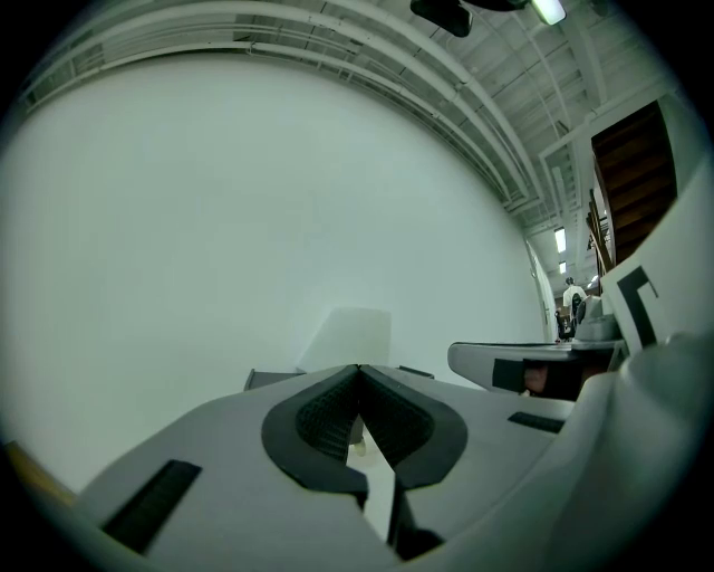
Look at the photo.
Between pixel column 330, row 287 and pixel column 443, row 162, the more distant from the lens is pixel column 443, row 162.
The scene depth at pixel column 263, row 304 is 28.1 centimetres.
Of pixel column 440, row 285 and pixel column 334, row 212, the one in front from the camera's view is pixel column 334, row 212.
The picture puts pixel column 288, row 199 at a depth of 35.3 centimetres.
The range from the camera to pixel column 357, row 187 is 46.2 centimetres.
